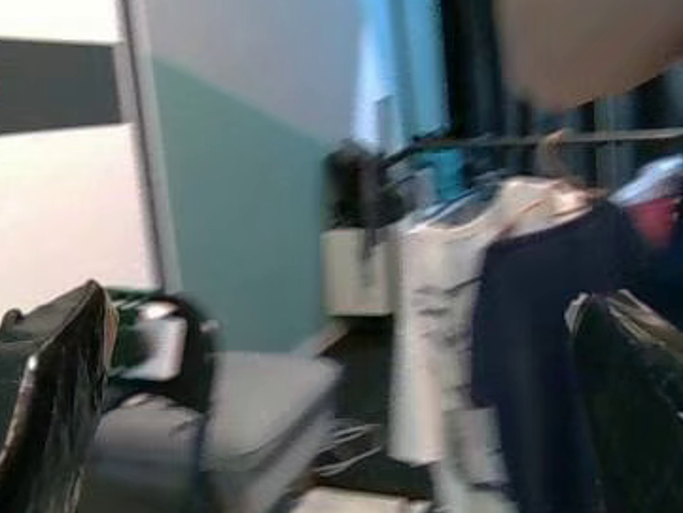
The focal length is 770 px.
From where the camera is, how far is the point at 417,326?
1213 millimetres

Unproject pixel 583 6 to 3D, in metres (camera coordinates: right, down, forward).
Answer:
(0.125, -0.130, 0.408)

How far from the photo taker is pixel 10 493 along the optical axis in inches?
2.72

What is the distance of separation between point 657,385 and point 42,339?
0.222 feet

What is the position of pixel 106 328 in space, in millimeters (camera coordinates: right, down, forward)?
(-35, 11, 112)

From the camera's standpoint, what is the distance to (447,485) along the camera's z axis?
1.272 metres

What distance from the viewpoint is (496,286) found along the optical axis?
1185 millimetres

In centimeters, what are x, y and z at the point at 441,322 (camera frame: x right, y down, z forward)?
(15.3, 10.1, 122.5)

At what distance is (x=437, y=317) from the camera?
1.222m

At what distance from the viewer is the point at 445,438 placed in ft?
4.056

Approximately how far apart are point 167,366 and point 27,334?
3.557 ft

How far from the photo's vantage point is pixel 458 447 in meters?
1.249

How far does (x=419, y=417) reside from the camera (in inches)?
47.84

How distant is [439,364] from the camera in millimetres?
1227
